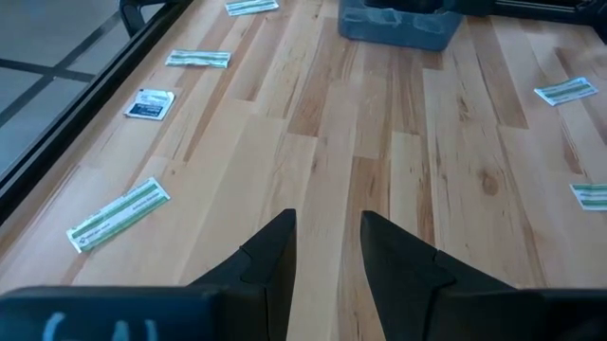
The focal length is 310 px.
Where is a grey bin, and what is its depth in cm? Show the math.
Location: (389, 26)
Opposite edges: (339, 17), (454, 33)
Apparent size = sqrt((454 - 339)**2 + (33 - 17)**2) = 116 px
Real size ~ 17.9 cm
Depth = focal length * real size / apparent size = 310 * 17.9 / 116 = 47.8 cm
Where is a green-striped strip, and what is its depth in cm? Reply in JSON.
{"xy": [119, 208], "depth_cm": 30.6}
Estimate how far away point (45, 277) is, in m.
0.264
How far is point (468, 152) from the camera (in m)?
0.370
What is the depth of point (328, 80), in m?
0.442
